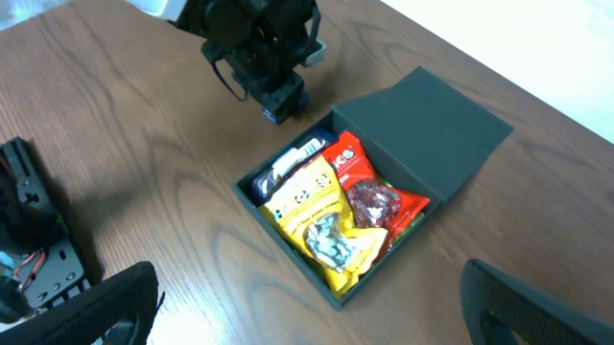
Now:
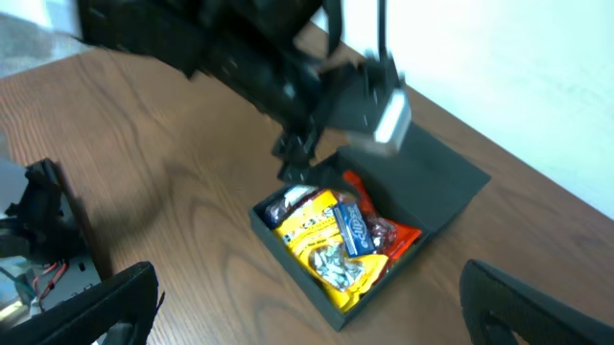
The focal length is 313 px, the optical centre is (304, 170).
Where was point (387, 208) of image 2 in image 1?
[390, 174]
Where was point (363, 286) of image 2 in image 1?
[361, 265]
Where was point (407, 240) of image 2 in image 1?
[413, 209]
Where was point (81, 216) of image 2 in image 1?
[59, 199]
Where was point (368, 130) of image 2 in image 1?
moved
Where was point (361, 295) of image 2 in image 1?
[360, 276]
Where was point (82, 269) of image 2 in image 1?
[63, 257]
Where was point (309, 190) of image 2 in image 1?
[300, 157]
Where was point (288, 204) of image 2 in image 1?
[277, 175]
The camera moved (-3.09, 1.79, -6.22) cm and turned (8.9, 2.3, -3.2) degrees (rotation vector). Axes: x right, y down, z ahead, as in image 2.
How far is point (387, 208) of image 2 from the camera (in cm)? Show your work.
Match in image 1: (390, 174)
Lens distortion: small
Without the rotation = (390, 174) rotated by (-8.9, -2.3, 3.2) degrees = (376, 227)
Shift in y = 227 - 208 = 19 px
Pixels from centre = 227 - 170 = 57 px
Depth = (focal length * move down - pixels from centre * move ahead) / shift = (313 * 1.79 - 57 * (-6.22)) / 19 = (560.27 - (-354.54)) / 19 = 914.81 / 19 = 48.1 cm
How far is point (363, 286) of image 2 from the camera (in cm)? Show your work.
Match in image 1: (361, 265)
Lens distortion: small
Without the rotation = (361, 265) rotated by (-8.9, -2.3, 3.2) degrees = (344, 323)
Shift in y = 323 - 286 = 37 px
Pixels from centre = 323 - 170 = 153 px
Depth = (focal length * move down - pixels from centre * move ahead) / shift = (313 * 1.79 - 153 * (-6.22)) / 37 = (560.27 - (-951.66)) / 37 = 1511.93 / 37 = 40.9 cm
